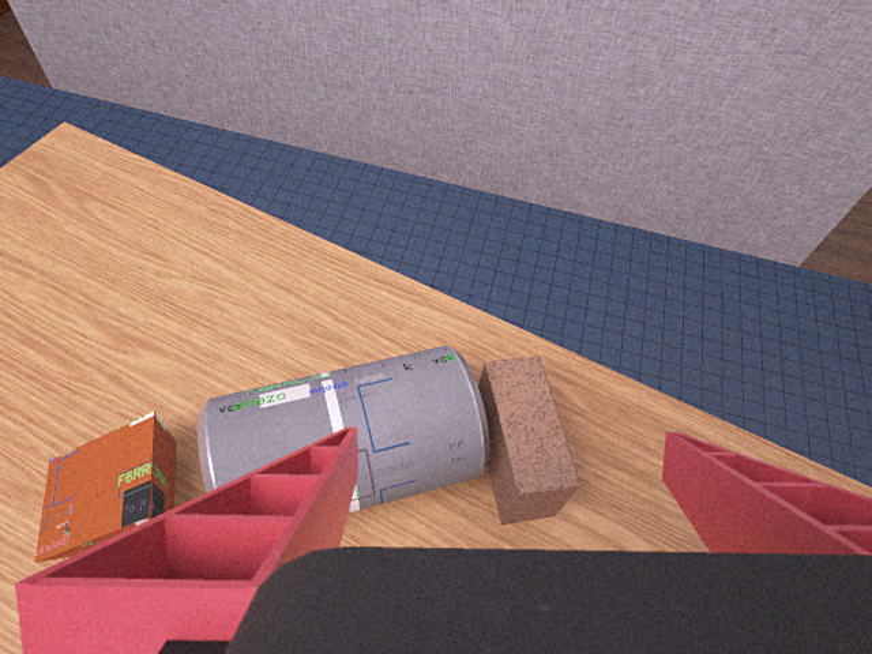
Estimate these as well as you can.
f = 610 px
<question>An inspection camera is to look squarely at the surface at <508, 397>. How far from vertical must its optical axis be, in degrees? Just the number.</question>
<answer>0</answer>
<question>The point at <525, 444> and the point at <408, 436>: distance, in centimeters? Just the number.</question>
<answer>5</answer>
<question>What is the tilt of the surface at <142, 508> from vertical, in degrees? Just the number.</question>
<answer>61</answer>
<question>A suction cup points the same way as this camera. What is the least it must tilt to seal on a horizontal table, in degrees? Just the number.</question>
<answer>33</answer>
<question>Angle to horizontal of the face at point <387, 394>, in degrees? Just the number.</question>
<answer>4</answer>
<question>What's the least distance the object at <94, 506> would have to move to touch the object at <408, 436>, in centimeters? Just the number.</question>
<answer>2</answer>
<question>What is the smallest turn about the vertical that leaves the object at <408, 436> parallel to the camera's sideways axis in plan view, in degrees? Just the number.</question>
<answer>17</answer>
